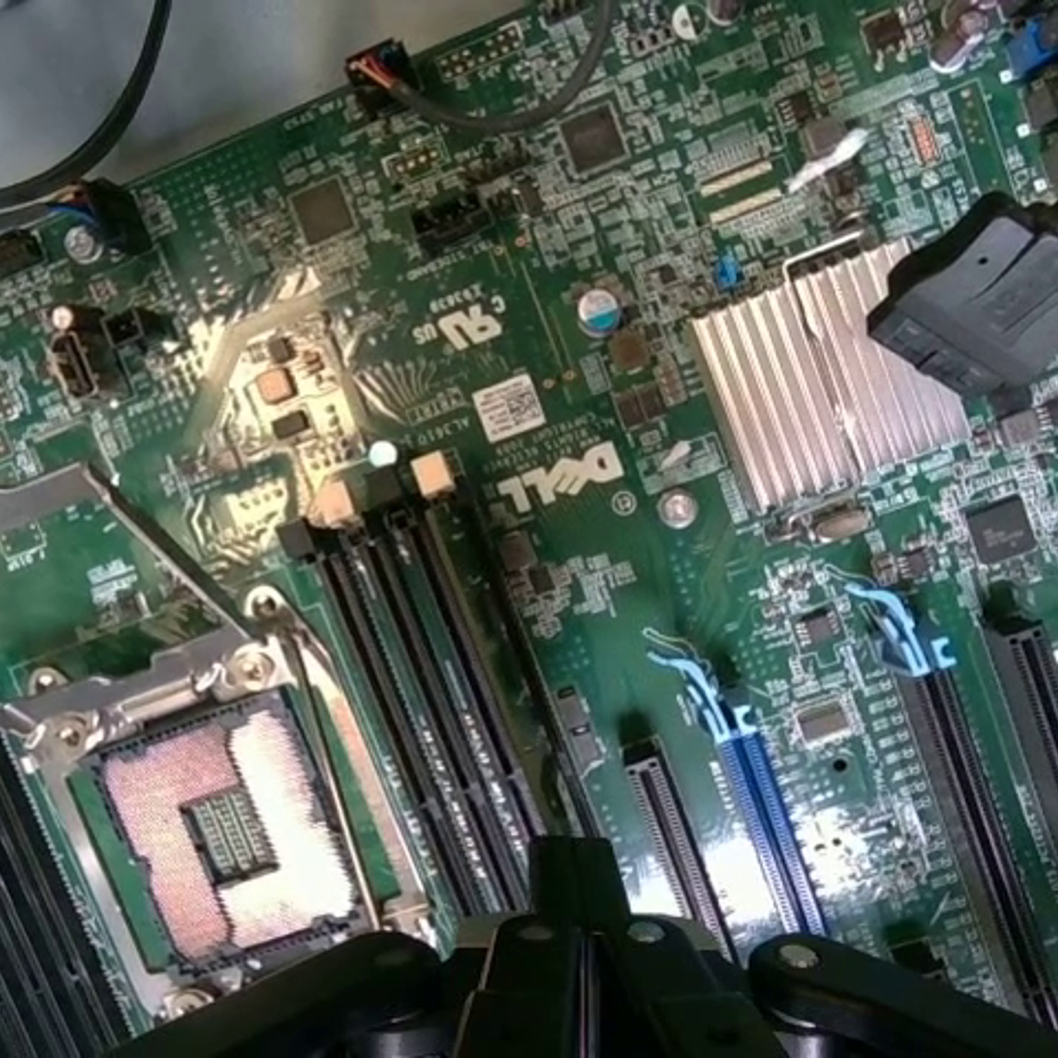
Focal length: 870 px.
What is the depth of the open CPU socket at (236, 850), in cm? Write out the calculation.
Physical size ≈ 5.9 cm
Opposite edges: (182, 719), (277, 949)
Size in the image = √((277 - 182)² + (949 - 719)²) = 249 px
Distance from the camera = focal length · physical size / size in the image = 870 · 5.9 / 249 = 20.6 cm
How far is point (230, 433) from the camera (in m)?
0.192
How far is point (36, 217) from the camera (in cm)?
18.3
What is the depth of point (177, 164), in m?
0.187
